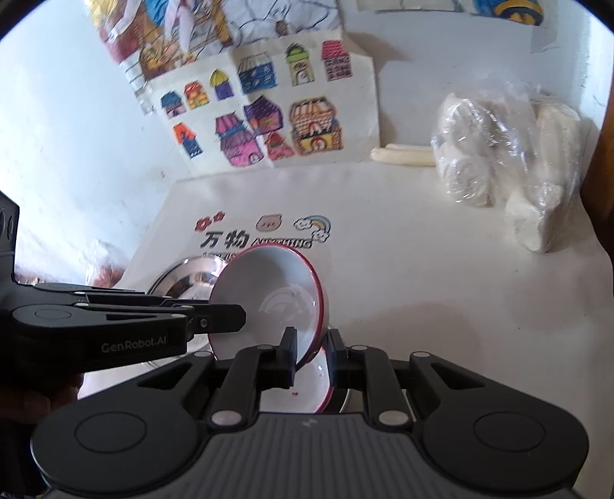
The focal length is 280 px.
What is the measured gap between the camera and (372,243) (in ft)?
1.132

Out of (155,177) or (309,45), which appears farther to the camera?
(155,177)

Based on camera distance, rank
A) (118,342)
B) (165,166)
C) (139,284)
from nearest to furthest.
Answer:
(118,342) → (139,284) → (165,166)

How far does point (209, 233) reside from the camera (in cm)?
43.5

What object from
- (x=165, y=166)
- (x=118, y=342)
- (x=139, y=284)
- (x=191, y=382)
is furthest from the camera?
(x=165, y=166)

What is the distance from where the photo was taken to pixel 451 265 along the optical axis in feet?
0.976

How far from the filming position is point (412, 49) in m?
0.273

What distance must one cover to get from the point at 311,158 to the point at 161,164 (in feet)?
1.087

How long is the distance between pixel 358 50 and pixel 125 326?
38.4cm

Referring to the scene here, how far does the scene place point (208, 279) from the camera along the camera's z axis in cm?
35.6

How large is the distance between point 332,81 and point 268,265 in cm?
31.6

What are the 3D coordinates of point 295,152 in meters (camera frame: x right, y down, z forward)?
(-0.026, -0.195, 0.458)

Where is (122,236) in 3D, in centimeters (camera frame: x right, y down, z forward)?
(-65.1, -10.3, 82.4)

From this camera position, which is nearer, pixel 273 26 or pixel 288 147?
pixel 273 26

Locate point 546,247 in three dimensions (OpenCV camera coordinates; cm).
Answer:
(27.7, -2.3, 24.9)

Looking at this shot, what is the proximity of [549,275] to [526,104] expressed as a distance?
0.197 meters

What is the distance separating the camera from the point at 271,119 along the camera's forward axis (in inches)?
16.19

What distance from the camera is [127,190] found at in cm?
61.3

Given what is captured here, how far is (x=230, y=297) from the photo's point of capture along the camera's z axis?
0.178 metres

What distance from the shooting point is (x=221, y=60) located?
1.062 ft

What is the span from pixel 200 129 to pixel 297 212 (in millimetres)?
246

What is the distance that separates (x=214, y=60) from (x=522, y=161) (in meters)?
0.427

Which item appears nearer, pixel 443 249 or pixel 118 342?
pixel 118 342
